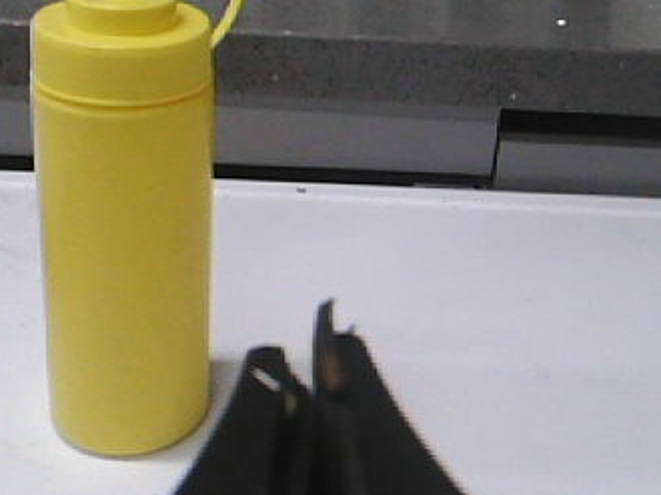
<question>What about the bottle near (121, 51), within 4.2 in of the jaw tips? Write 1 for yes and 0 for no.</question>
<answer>0</answer>
